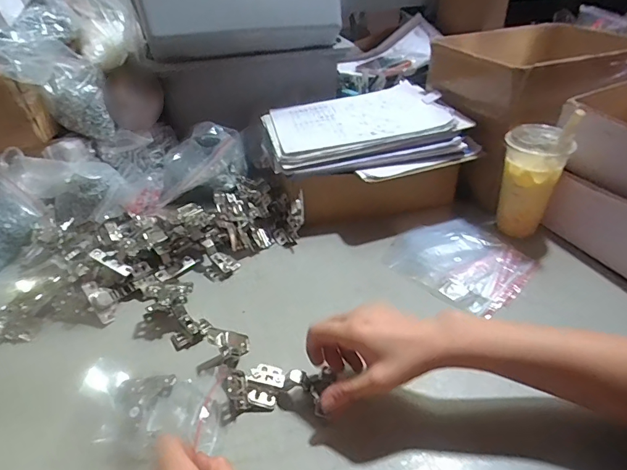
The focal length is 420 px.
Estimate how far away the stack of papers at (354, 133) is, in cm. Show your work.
Opposite edges: (274, 165), (472, 122)
Physical size ≈ 35.8 cm
Size in the image = √((472 − 274)² + (165 − 122)²) = 203 px
Distance from the camera = focal length × physical size / size in the image = 420 × 35.8 / 203 = 74.1 cm
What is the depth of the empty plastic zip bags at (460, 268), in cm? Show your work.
Opposite edges: (401, 233), (513, 300)
Physical size ≈ 19.4 cm
Size in the image = √((513 − 401)² + (300 − 233)²) = 131 px
Distance from the camera = focal length × physical size / size in the image = 420 × 19.4 / 131 = 62.2 cm
